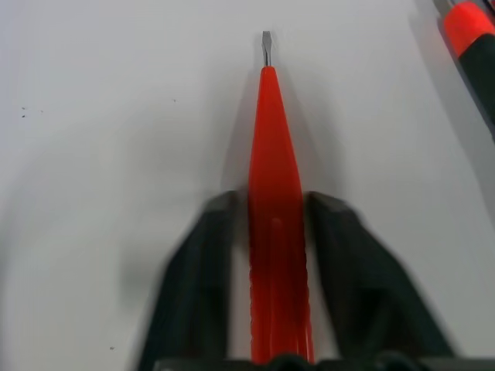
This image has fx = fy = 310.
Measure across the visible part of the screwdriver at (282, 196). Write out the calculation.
True size ≈ 1.7 cm
Edges: (248, 198), (301, 195)
Apparent size = √((301 - 248)² + (198 - 195)²) = 53 px
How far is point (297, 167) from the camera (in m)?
0.101
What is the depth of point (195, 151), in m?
0.105
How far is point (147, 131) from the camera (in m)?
0.107
